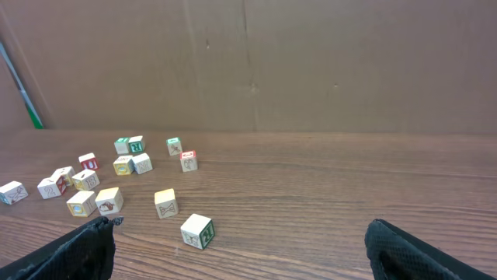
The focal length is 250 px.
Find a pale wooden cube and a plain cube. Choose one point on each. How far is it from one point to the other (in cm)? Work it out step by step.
Pale wooden cube: pixel (197, 228), depth ≈ 31.9 cm
Plain cube: pixel (109, 201), depth ≈ 40.0 cm
Difference across the image ≈ 15.7 cm
Depth difference = 40.0 - 31.9 = 8.1 cm
Straight-line distance = √(difference across the image² + depth difference²) = √(15.7² + 8.1²) = 17.7 cm
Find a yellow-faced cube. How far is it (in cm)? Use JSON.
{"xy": [123, 163], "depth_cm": 51.1}
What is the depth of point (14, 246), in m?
0.366
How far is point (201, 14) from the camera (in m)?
0.574
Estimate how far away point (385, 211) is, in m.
0.351
